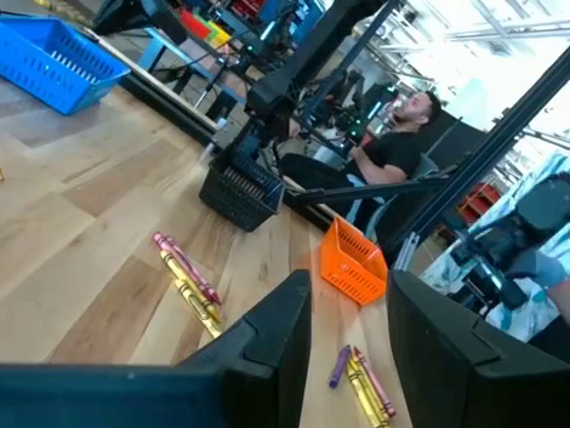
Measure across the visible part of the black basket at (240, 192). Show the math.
Physical size ≈ 10.2 cm
Edges: (210, 168), (273, 213)
Apparent size = √((273 − 210)² + (213 − 168)²) = 77 px
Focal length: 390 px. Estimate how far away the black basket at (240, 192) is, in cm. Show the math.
Depth = focal length × physical size / apparent size = 390 × 10.2 / 77 = 51.7 cm
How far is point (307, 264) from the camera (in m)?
0.616
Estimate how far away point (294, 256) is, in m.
0.605
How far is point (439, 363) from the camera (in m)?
0.071
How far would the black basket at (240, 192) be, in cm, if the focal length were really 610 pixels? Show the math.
Depth = focal length × physical size / apparent size = 610 × 10.2 / 77 = 80.8 cm
